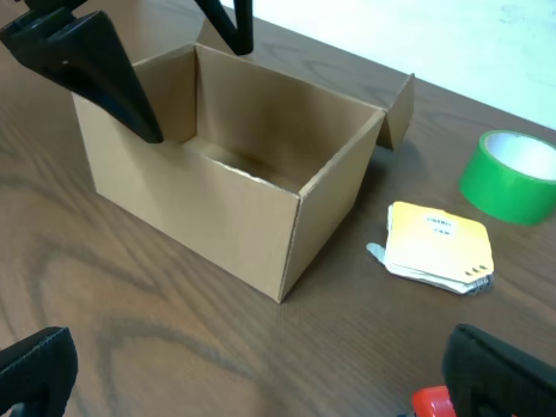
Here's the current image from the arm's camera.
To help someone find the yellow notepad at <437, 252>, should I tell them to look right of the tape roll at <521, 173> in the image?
no
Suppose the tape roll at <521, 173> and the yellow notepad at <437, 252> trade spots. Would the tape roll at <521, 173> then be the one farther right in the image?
no
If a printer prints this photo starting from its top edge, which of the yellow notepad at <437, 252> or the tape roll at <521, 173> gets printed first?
the tape roll
